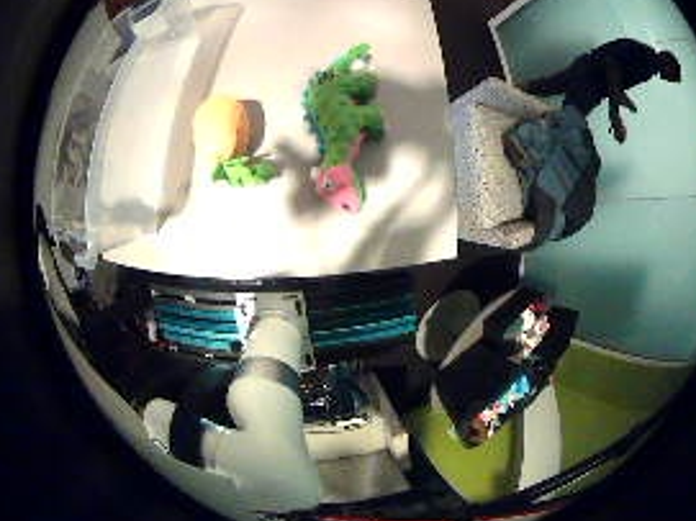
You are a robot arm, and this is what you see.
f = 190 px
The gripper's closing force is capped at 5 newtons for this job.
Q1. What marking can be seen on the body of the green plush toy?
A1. Its green body has darker spots on it.

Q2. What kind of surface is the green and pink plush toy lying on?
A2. It is lying on a plain white tabletop.

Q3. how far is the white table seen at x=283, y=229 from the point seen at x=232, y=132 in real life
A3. My estimate is 16 cm.

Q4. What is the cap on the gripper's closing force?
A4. 5 newtons

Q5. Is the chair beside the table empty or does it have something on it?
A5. Something dark is on it

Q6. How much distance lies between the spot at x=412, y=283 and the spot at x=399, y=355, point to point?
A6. approx 120 cm

